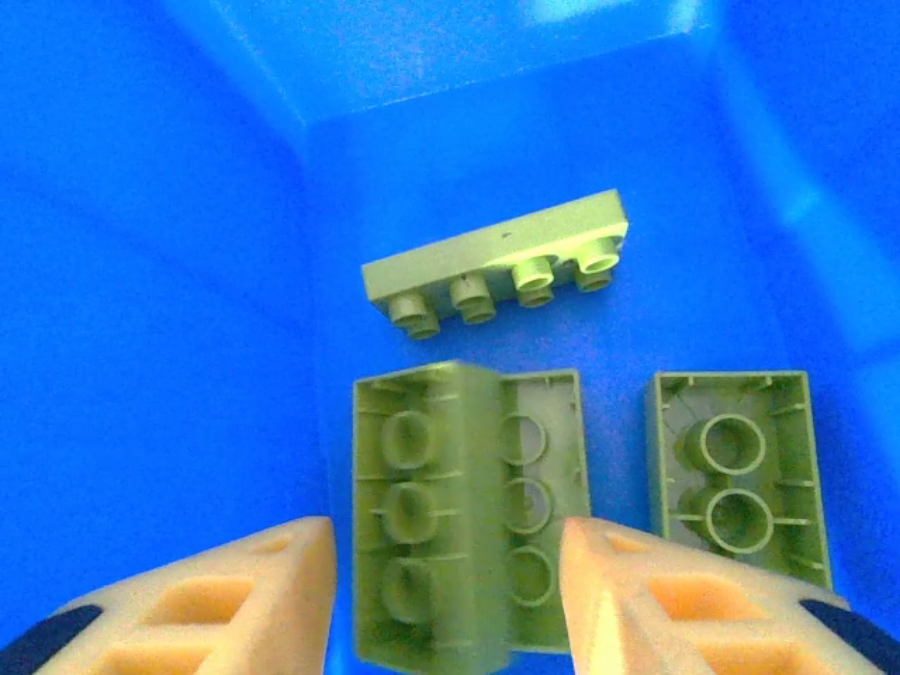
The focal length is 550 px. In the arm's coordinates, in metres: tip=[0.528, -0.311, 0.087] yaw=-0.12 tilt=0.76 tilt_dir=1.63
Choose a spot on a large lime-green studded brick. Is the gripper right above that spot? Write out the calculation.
Large lime-green studded brick: pixel (422, 464)
Going straight down, the gripper lands at: (465, 538)
Gap right in the image: about -0.010 m
Gap up in the image: about 0.016 m
Image right, in the arm's axes = (cos(yaw), sin(yaw)) = (cos(-0.12), sin(-0.12)) = (0.993, -0.120)
Image up, in the arm's axes = (-sin(yaw), cos(yaw)) = (0.120, 0.993)
Move = gap right * image right + gap up * image up = -0.010 * (0.993, -0.120) + 0.016 * (0.120, 0.993) = (-0.008, 0.017) m
Target = tip + move = (0.528, -0.311) + (-0.008, 0.017) = (0.520, -0.294) m
Length of the move = sqrt((-0.008)^2 + 0.017^2) = 0.019 m
Lined up (within 0.02 m)? 0.019 < 0.02, so yes
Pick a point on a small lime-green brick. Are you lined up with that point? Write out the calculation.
Small lime-green brick: pixel (731, 471)
Going straight down, the gripper lands at: (465, 538)
Gap right in the image: about 0.057 m
Gap up in the image: about 0.014 m
Image right, in the arm's axes = (cos(yaw), sin(yaw)) = (cos(-0.12), sin(-0.12)) = (0.993, -0.120)
Image up, in the arm's axes = (-sin(yaw), cos(yaw)) = (0.120, 0.993)
Move = gap right * image right + gap up * image up = 0.057 * (0.993, -0.120) + 0.014 * (0.120, 0.993) = (0.058, 0.007) m
Target = tip + move = (0.528, -0.311) + (0.058, 0.007) = (0.586, -0.304) m
Length of the move = sqrt(0.058^2 + 0.007^2) = 0.058 m
Lined up (within 0.02 m)? 0.058 >= 0.02, so no
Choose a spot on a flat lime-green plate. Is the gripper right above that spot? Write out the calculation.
Flat lime-green plate: pixel (499, 265)
Going straight down, the gripper lands at: (465, 538)
Gap right in the image: about 0.009 m
Gap up in the image: about 0.062 m
Image right, in the arm's axes = (cos(yaw), sin(yaw)) = (cos(-0.12), sin(-0.12)) = (0.993, -0.120)
Image up, in the arm's axes = (-sin(yaw), cos(yaw)) = (0.120, 0.993)
Move = gap right * image right + gap up * image up = 0.009 * (0.993, -0.120) + 0.062 * (0.120, 0.993) = (0.016, 0.060) m
Target = tip + move = (0.528, -0.311) + (0.016, 0.060) = (0.544, -0.251) m
Length of the move = sqrt(0.016^2 + 0.060^2) = 0.062 m
Lined up (within 0.02 m)? 0.062 >= 0.02, so no
